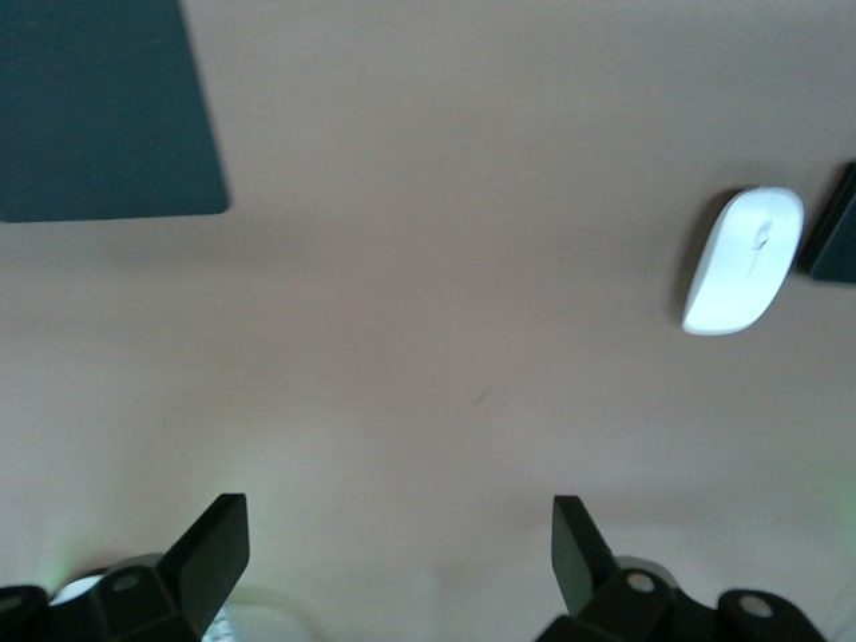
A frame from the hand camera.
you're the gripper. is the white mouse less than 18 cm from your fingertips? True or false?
False
